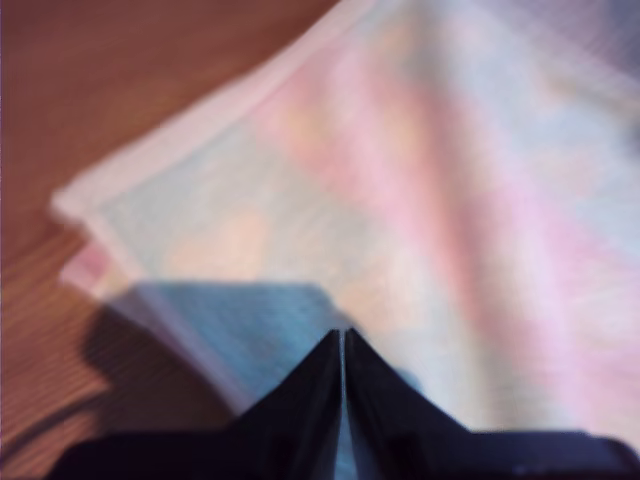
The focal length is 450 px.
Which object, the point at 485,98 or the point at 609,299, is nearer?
the point at 609,299

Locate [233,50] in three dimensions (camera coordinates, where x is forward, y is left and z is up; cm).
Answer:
(22.6, 4.7, 9.7)

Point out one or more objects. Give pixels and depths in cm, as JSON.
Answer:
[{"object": "towel", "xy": [400, 181], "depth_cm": 19.9}]

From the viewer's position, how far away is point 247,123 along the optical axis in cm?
20.5

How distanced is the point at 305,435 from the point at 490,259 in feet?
0.425

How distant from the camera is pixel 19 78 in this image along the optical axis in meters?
0.204

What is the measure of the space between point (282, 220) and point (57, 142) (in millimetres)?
100

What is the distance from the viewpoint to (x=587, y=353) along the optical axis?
0.169 m

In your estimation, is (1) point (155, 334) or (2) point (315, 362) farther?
(1) point (155, 334)

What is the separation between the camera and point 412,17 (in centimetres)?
25.3

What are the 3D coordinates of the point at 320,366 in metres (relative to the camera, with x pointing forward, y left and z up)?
(0.106, 0.001, -0.028)

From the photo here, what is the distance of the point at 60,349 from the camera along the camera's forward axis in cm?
15.1

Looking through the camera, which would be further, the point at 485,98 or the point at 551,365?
the point at 485,98

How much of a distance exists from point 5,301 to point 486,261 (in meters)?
0.178

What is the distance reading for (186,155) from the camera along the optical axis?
0.194 meters

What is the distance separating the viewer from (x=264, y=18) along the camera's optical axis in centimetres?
24.0

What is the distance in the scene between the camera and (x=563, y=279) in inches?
7.21

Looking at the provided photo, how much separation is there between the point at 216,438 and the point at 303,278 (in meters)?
0.115
